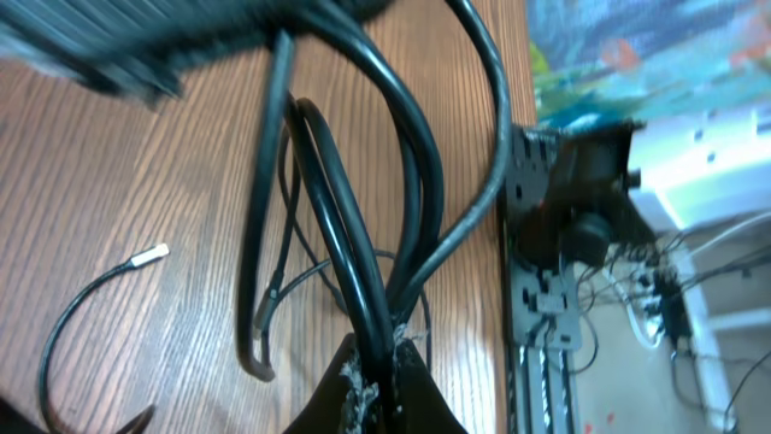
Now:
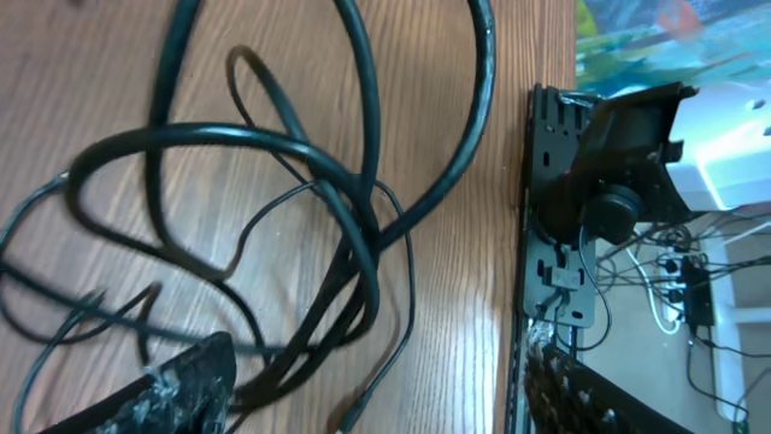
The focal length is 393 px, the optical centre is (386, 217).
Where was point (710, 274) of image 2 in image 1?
[681, 286]
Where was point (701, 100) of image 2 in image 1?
[650, 133]
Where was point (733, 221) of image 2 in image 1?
[695, 232]
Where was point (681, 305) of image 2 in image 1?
[659, 318]
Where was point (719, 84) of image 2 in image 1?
[663, 118]
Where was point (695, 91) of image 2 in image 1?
[644, 124]
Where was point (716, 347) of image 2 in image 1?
[697, 357]
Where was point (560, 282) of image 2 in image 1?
[546, 308]
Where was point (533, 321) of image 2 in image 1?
[524, 349]
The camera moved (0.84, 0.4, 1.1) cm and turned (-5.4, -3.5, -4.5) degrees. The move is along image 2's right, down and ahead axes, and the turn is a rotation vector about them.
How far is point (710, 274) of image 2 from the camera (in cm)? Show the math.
In image 1: (681, 286)
Lens distortion: small
With the camera's turn undone = (681, 286) rotated by (5.4, 3.5, 4.5) degrees = (710, 275)
Disparity in y = 275 - 274 = 1 px, too small to triangulate
Estimated depth ≈ 140.0 cm
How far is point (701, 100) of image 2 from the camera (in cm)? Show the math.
In image 1: (650, 133)
Lens distortion: small
With the camera's turn undone = (650, 133) rotated by (5.4, 3.5, 4.5) degrees = (701, 112)
Disparity in y = 112 - 100 = 12 px
Pixels from centre = 112 - 217 = -105 px
Depth = (focal length · move down - pixels from centre · move ahead) / disparity = (393 · 0.4 - (-105) · 1.1) / 12 = (157.2 - (-115.5)) / 12 = 272.7 / 12 = 22.7 cm
